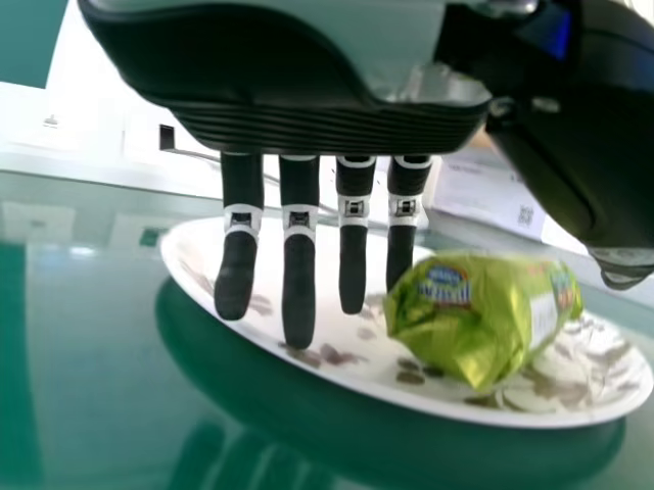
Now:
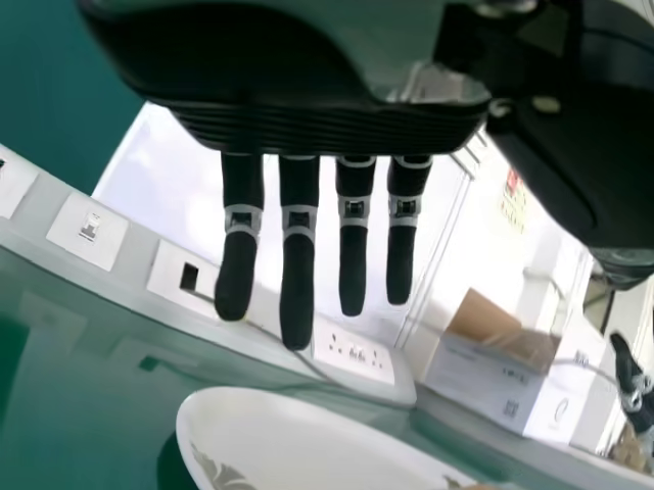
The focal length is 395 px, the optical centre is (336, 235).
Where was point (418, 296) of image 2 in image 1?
hidden
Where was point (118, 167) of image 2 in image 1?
[66, 51]
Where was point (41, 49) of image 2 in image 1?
out of view
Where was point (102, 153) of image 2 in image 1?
[46, 42]
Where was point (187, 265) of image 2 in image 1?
[162, 127]
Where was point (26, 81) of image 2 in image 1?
out of view
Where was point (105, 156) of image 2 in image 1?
[50, 44]
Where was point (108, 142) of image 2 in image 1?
[49, 29]
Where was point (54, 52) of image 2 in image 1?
out of view
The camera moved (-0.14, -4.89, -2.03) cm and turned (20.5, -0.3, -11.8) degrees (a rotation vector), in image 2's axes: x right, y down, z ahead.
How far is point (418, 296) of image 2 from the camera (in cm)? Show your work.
In image 1: hidden, so can't triangulate
Depth by eye: about 77.3 cm
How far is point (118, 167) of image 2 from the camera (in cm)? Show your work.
In image 1: (66, 51)
Lens distortion: too large to triangulate
Depth by eye: about 45.2 cm
